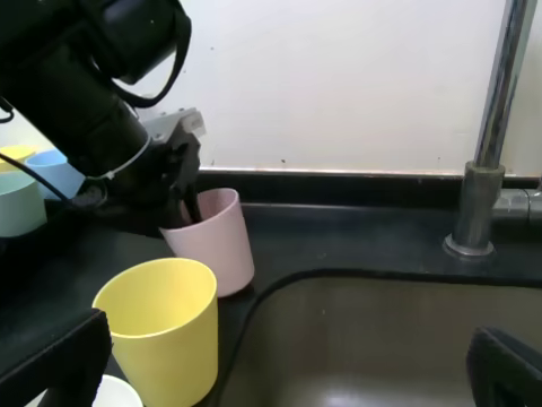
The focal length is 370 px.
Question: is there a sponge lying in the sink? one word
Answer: No

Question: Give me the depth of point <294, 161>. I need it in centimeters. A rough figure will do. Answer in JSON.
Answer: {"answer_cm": 50}

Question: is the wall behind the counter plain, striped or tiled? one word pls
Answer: Plain

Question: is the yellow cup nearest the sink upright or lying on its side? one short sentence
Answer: It's standing upright.

